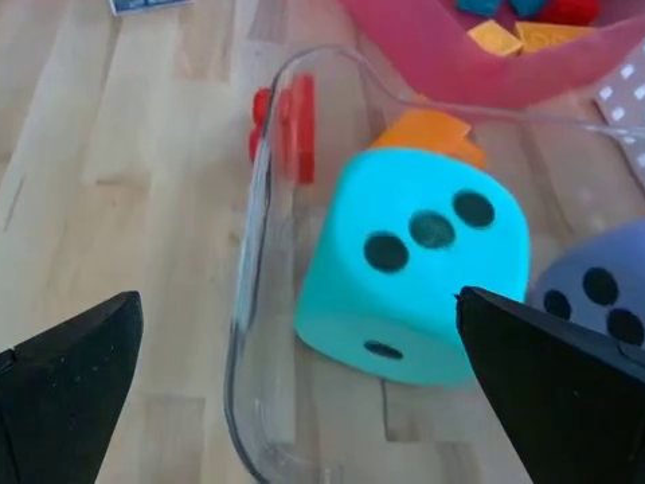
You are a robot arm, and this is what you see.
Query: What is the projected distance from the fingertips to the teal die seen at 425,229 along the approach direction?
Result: 6 cm.
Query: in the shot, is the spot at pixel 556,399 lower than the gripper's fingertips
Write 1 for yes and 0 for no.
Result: 1.
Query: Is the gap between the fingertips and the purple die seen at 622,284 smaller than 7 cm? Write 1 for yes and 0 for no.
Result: 0
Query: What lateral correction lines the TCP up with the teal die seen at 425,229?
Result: Right: 5 cm.
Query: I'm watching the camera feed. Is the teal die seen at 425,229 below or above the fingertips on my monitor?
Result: Above.
